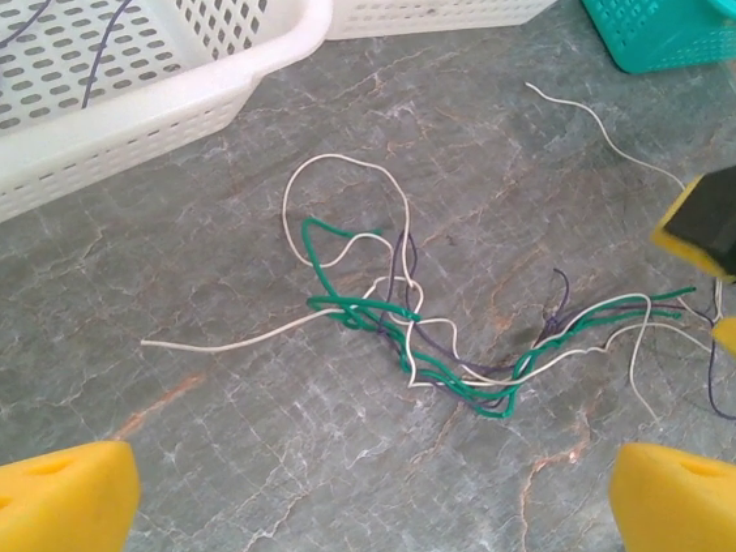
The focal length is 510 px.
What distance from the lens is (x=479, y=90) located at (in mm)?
391

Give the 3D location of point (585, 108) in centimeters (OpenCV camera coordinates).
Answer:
(17.8, -13.7, 41.8)

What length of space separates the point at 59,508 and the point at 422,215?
0.944 feet

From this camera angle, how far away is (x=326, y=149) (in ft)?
1.098

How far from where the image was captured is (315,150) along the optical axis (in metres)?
0.332

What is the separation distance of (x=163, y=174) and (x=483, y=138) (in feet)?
0.728

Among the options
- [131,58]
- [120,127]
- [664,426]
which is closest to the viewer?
[120,127]

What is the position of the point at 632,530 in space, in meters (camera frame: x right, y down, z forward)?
(0.046, 0.044, 0.089)

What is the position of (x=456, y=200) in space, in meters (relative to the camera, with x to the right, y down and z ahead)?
(0.060, -0.052, 0.351)

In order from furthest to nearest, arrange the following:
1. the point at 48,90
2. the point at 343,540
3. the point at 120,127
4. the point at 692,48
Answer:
the point at 692,48 → the point at 48,90 → the point at 343,540 → the point at 120,127

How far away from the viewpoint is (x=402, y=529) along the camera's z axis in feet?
0.896

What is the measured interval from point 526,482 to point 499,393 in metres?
0.053

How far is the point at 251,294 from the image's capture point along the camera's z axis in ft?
0.951

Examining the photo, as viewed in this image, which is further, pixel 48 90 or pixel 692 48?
pixel 692 48

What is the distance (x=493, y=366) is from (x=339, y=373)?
9.9 centimetres

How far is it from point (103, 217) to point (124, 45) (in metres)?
0.112

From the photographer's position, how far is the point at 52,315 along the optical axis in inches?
10.12

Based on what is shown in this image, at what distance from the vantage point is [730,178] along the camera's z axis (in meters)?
0.234

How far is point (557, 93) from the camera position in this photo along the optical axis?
1.359 ft

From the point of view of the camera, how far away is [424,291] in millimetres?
322

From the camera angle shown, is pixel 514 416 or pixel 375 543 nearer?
pixel 375 543

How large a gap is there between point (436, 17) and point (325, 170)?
13.7 cm

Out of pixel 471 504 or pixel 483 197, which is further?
pixel 483 197
